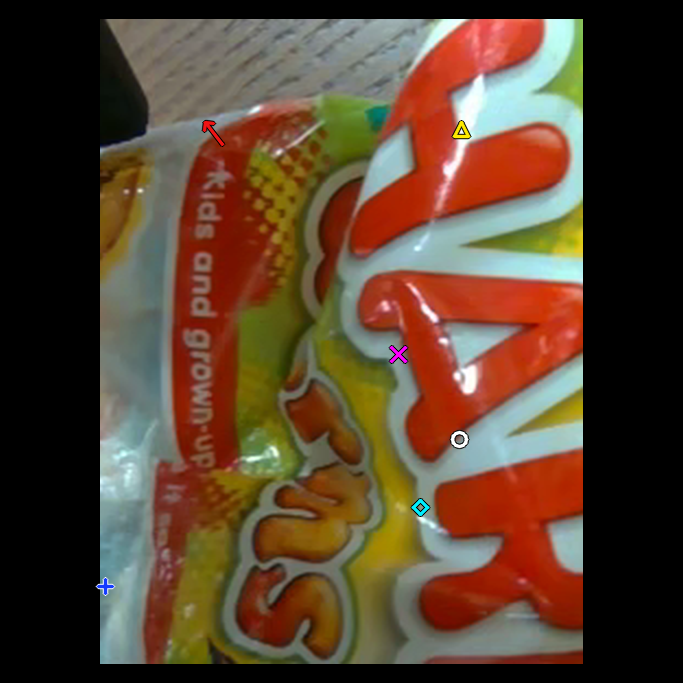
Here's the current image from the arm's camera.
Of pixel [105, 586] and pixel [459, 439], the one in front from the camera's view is pixel [459, 439].
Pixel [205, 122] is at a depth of 9.1cm.
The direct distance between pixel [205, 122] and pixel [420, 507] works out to 5.4cm.
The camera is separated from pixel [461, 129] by 6.9cm.
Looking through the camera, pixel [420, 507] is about 6.7cm away.
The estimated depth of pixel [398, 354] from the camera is 6.9cm.
